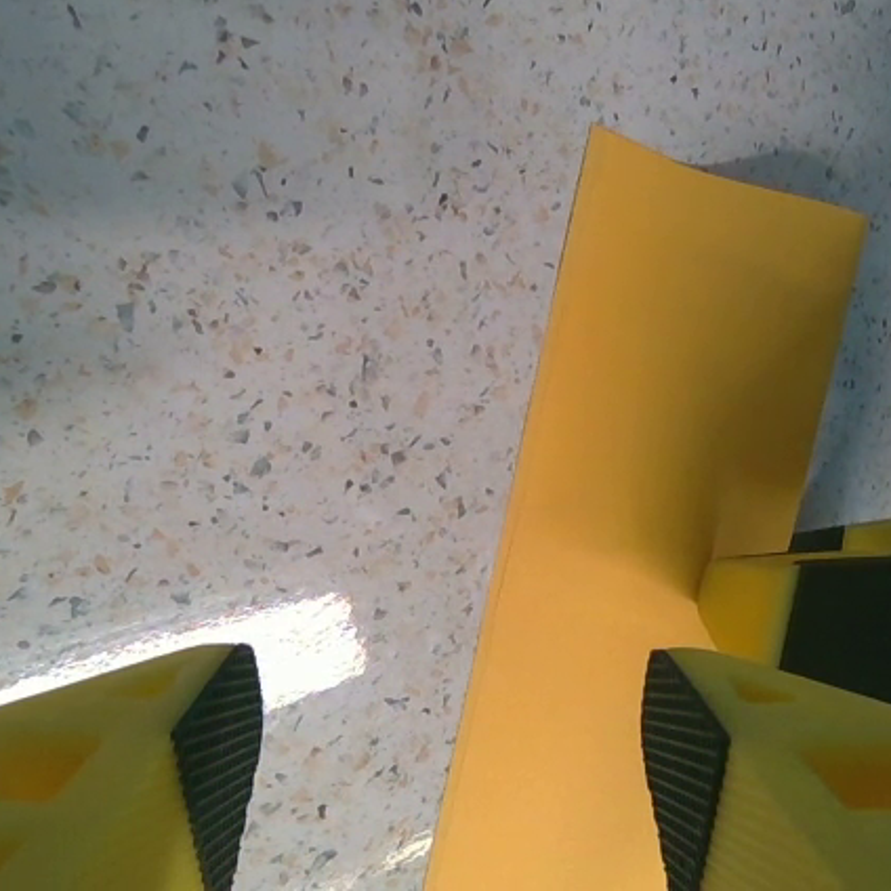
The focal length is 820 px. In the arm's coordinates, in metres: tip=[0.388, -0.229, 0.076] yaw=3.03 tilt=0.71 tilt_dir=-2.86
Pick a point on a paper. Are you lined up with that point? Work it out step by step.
Paper: at (669, 448)
Going straight down, the gripper lands at: (225, 520)
Error right in the image ≈ 0.119 m
Error up in the image ≈ -0.009 m, ignoring height (the point only appears above the landing spot because of the viewpoint)
Image right, in the arm's axes = (cos(yaw), sin(yaw)) = (cos(3.03), sin(3.03)) = (-0.994, 0.111)
Image up, in the arm's axes = (-sin(yaw), cos(yaw)) = (-0.111, -0.994)
Move = error right · image right + error up · image up = 0.119 · (-0.994, 0.111) + (-0.009) · (-0.111, -0.994) = (-0.117, 0.022) m
Target = tip + move = (0.388, -0.229) + (-0.117, 0.022) = (0.271, -0.207) m
Distance to move = √((-0.117)² + 0.022²) = 0.119 m
Lined up (within 0.02 m)? 0.119 ≥ 0.02, so no
